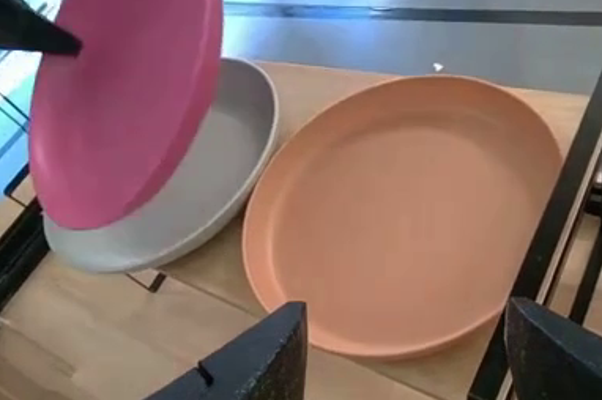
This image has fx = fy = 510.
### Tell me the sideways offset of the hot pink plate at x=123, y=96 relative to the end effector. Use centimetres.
It's 16 centimetres left.

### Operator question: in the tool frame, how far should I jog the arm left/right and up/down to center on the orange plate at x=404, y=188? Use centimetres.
Shift 2 centimetres right and 3 centimetres down.

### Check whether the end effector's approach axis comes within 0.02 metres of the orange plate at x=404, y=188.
no

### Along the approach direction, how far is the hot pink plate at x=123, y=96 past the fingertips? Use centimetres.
Close to 24 centimetres.

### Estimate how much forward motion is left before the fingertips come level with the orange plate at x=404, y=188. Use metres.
Around 0.21 metres forward.

